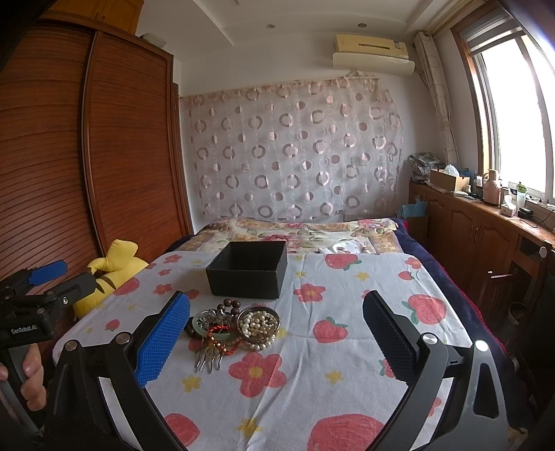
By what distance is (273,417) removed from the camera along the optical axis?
0.157 metres

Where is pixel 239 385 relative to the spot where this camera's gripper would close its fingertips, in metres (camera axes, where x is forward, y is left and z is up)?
(0.069, 0.043, -0.137)

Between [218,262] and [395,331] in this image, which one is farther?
[218,262]

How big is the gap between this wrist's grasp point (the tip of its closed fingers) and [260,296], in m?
0.238

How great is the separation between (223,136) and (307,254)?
6.590 ft

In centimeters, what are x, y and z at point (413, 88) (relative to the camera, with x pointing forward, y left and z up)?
(154.4, -148.5, 157.8)

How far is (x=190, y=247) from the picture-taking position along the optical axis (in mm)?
1180

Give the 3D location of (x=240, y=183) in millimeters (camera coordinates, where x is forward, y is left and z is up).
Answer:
(2222, 384, 545)

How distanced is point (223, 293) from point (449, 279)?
0.940 metres

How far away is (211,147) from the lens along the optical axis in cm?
212.3

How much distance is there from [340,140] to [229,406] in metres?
2.182

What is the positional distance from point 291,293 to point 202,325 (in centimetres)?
16.6

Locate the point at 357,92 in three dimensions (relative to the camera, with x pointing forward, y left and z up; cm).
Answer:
(170.0, -82.1, 142.6)

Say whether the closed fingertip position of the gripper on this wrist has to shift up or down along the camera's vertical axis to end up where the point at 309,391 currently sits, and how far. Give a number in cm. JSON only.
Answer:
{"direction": "down", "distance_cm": 13.5}

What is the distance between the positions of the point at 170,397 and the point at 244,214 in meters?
2.213

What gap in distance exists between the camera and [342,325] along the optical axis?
10.91 inches

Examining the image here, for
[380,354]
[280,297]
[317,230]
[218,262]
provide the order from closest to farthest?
1. [380,354]
2. [280,297]
3. [218,262]
4. [317,230]

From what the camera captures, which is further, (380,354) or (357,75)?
(357,75)

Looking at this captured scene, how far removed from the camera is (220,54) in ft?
5.667

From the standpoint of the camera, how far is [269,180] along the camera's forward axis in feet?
7.123

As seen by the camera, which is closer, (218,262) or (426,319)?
(426,319)

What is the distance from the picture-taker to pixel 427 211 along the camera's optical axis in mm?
1577

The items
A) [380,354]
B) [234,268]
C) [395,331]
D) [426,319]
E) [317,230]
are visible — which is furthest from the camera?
[317,230]

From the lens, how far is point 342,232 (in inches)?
52.24

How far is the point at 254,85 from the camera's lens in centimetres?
184.5

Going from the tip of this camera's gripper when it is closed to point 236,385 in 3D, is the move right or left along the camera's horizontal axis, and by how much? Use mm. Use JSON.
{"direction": "left", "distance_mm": 48}

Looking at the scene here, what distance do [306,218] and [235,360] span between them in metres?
2.078
